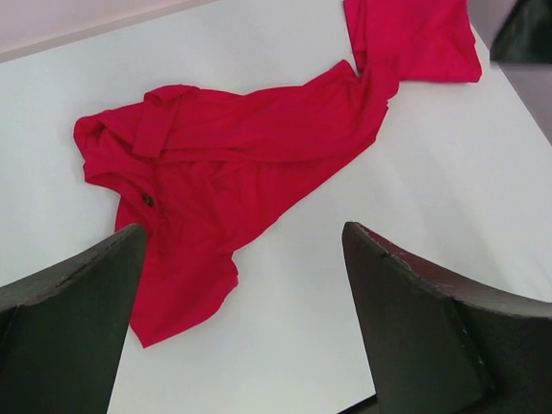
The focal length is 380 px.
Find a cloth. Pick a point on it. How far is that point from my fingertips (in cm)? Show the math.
Where the fingertips would meet: at (242, 230), depth ≈ 14.9 cm
Cloth: at (414, 22), depth ≈ 68.2 cm
Ahead = object depth − fingertip depth = 68.2 − 14.9 = 53.3 cm
Right of the fingertips ≈ 30.7 cm
Down from the fingertips ≈ -31.8 cm
Straight-line distance = √(ahead² + right² + down²) = √(53.3² + 30.7² + (-31.8)²) = 69.2 cm
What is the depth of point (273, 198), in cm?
58.7
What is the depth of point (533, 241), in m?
0.608
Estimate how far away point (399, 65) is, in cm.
64.7
